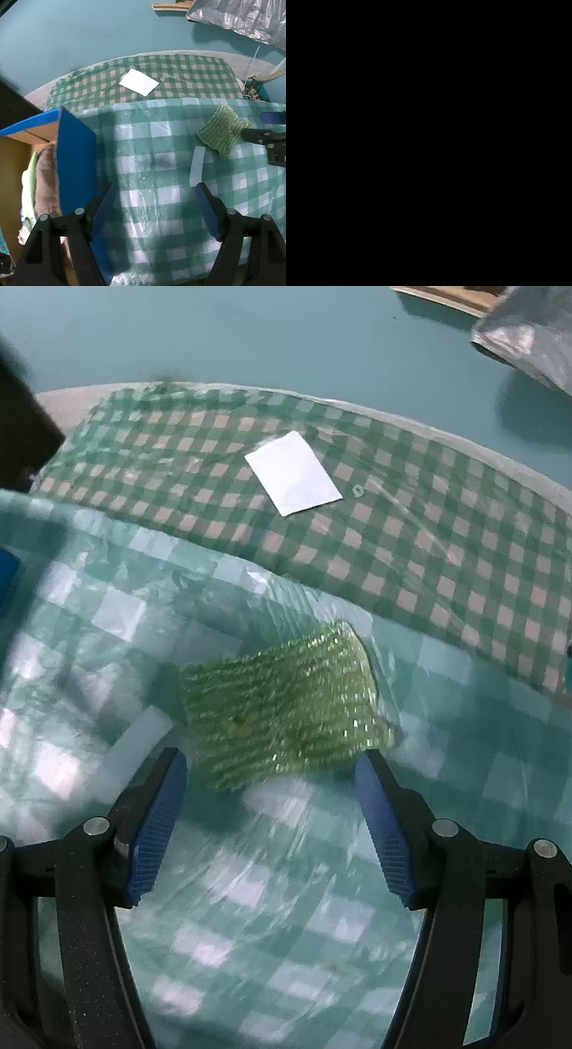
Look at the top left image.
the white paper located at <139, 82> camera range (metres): 0.646
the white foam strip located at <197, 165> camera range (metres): 0.210
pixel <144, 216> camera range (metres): 0.203
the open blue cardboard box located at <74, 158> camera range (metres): 0.162
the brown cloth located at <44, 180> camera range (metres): 0.154
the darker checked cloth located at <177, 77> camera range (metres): 0.653
